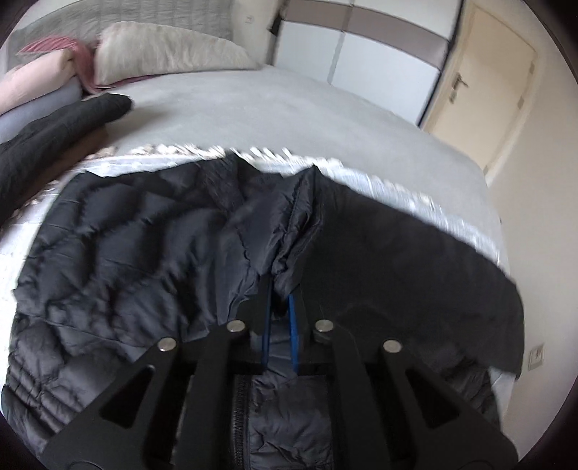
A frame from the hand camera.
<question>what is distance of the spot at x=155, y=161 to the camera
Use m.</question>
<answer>0.322</answer>
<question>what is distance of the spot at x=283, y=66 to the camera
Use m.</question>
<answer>1.851</answer>
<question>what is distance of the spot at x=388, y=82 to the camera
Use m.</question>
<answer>1.450</answer>
